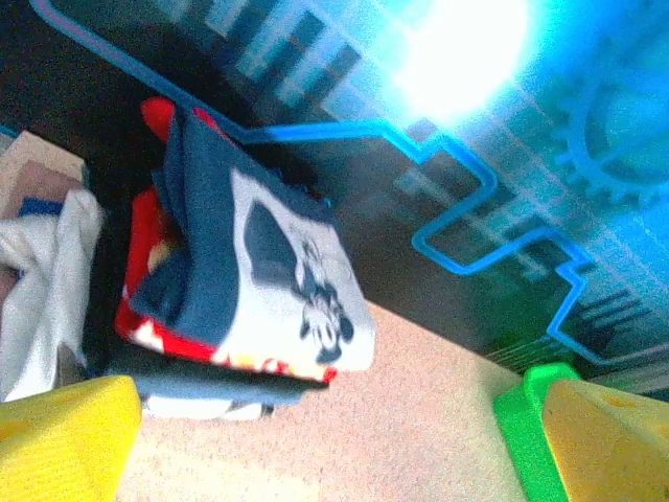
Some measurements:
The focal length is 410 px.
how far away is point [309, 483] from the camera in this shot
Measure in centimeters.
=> 45.8 centimeters.
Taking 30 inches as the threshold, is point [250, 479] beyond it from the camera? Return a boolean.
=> False
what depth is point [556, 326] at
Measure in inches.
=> 29.0 inches.
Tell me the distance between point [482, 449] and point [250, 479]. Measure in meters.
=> 0.445 meters.
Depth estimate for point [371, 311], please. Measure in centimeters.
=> 67.6 centimeters.
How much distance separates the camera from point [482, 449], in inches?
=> 27.1 inches.
